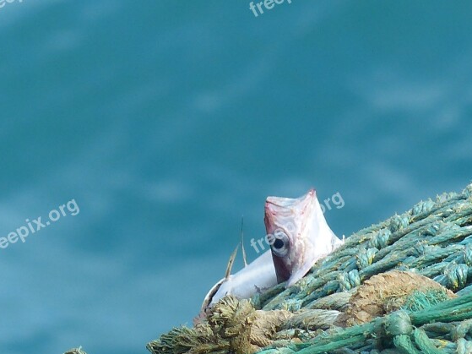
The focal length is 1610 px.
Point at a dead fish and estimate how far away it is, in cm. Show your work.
Pixel: (286, 249)
Edge pixels: (202, 308), (322, 212)
Size in the image = sqrt((322 - 202)^2 + (308 - 212)^2) = 154 px
Physical size: about 16.7 cm
Distance = focal length * physical size / size in the image = 1610 * 16.7 / 154 = 174.6 cm
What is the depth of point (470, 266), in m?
1.413
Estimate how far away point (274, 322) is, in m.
1.425
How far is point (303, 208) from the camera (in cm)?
177.1
